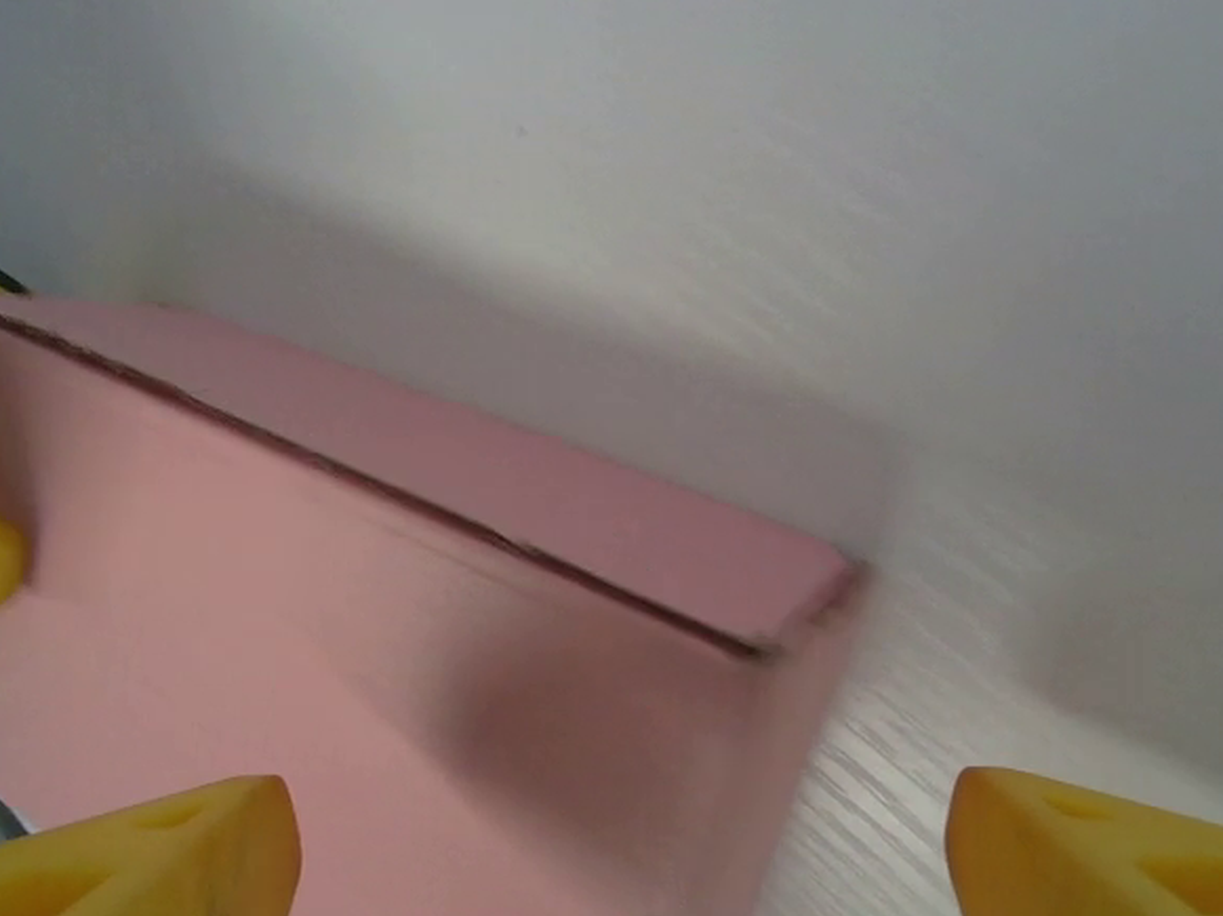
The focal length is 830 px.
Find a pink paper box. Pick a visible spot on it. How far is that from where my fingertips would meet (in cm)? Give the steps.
Where the fingertips would meet: pixel (625, 814), depth ≈ 9.4 cm
Pink paper box: pixel (531, 672), depth ≈ 9.6 cm
Forward = object depth − fingertip depth = 9.6 − 9.4 = 0.2 cm
Right of the fingertips ≈ -1.1 cm
Down from the fingertips ≈ -1.6 cm
Total distance = √(forward² + right² + down²) = √(0.2² + (-1.1)² + (-1.6)²) = 2.0 cm
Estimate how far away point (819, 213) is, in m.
0.108
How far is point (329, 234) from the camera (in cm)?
15.0
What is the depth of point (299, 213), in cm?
15.2
